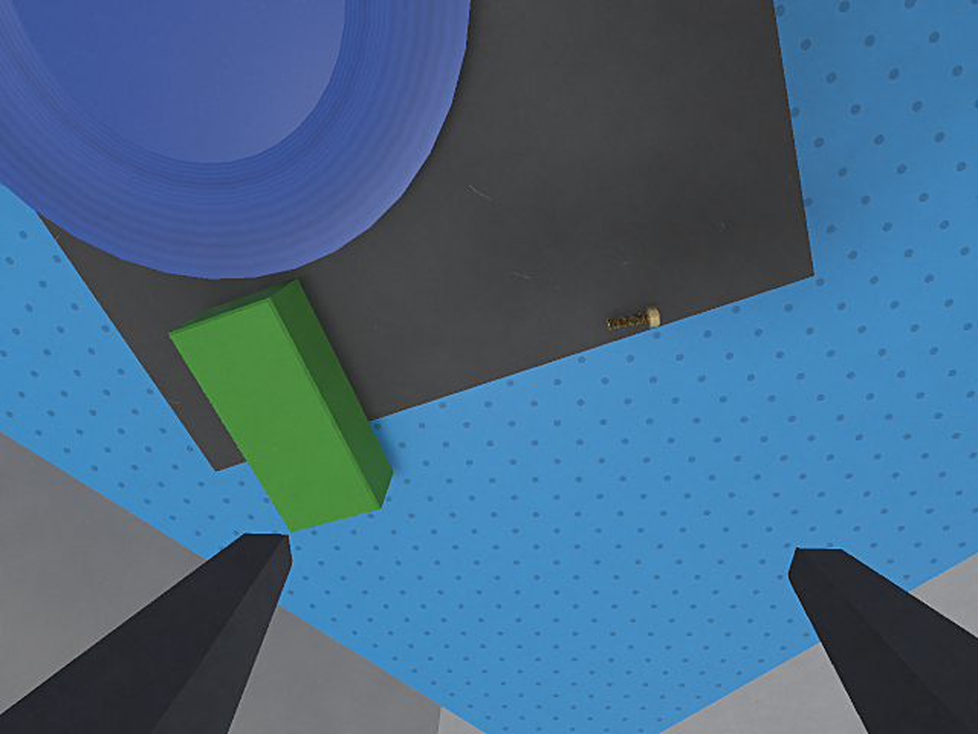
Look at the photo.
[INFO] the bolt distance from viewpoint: 29 centimeters.
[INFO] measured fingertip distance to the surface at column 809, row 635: 39 centimeters.
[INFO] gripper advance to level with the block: 17 centimeters.
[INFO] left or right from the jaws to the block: Left.
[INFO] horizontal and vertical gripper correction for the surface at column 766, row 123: Right: 12 centimeters, up: 8 centimeters.
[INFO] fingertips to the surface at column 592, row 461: 24 centimeters.
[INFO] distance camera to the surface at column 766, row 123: 25 centimeters.
